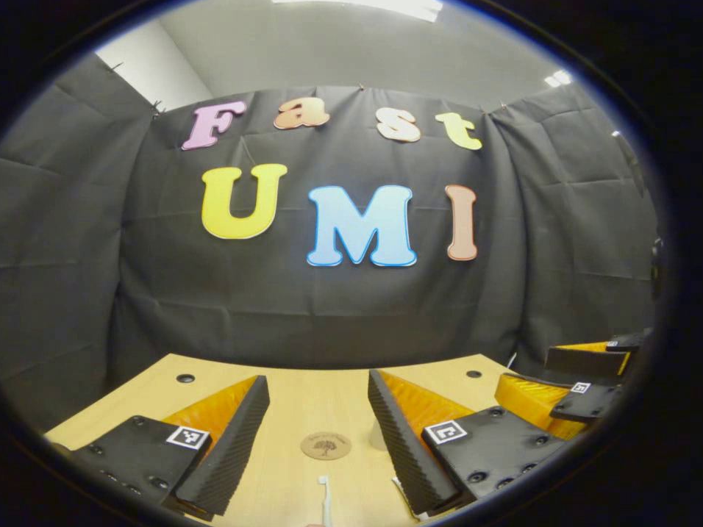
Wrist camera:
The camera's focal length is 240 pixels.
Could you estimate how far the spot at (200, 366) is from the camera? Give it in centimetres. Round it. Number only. 62
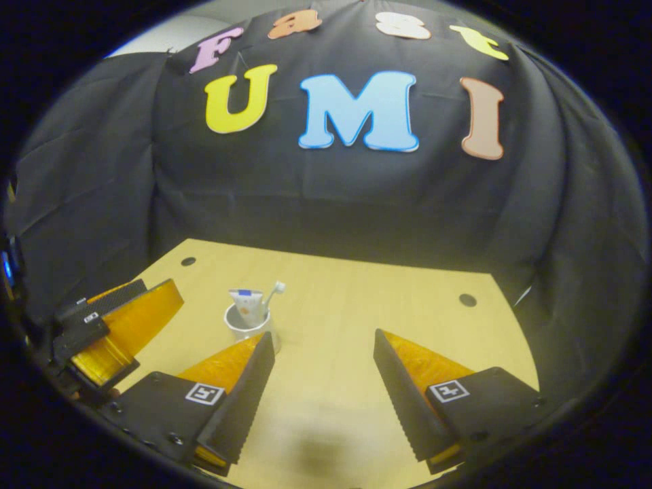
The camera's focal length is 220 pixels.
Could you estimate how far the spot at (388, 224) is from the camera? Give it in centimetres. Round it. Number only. 66
